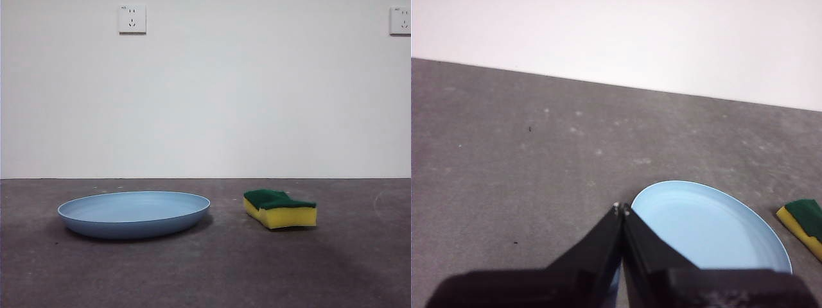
the depth at the sponge located at 804,221? (in meters)
Answer: Roughly 0.425m from the viewpoint.
Does the sponge located at 804,221 lie left or right of the jaws?
Answer: Hmm, right.
Up or down, and how much, to bring the fingers in line with the sponge located at 804,221 in the wrist camera picture? (in meters)
Answer: About 0.169m down.
